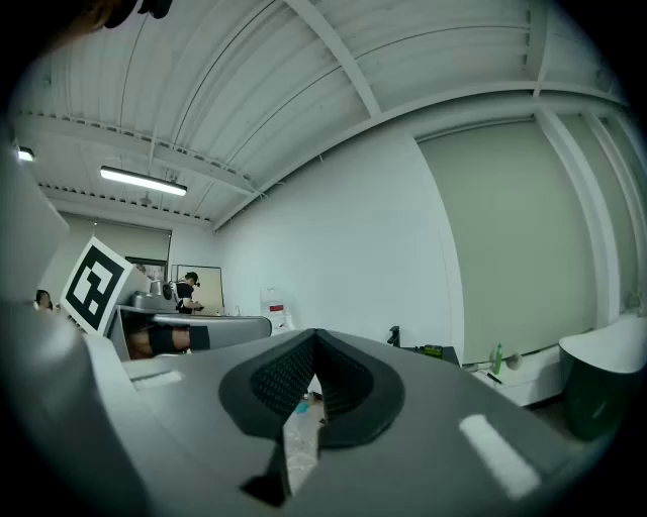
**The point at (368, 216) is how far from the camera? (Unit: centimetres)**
129.0 cm

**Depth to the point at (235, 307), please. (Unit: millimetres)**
2570 mm

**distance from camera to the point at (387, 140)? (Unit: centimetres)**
122.9 cm

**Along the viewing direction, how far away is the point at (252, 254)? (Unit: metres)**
2.333 m

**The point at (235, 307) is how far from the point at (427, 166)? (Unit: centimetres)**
342.7 cm

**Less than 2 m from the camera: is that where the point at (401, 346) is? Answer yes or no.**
yes

